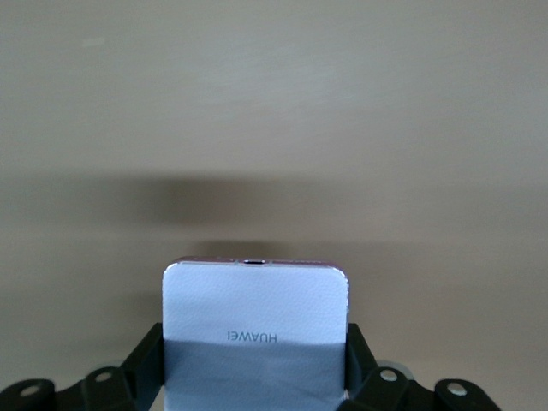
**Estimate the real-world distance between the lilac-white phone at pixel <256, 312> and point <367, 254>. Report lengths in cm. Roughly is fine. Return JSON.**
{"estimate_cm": 11}

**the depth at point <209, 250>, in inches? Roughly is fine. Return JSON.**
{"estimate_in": 8}

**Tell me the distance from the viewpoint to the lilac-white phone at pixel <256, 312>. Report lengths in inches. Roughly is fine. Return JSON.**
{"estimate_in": 5}

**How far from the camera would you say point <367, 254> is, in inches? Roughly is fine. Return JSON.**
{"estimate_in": 9}

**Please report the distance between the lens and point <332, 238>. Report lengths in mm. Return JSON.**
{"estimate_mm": 211}

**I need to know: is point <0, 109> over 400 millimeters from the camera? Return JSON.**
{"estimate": false}

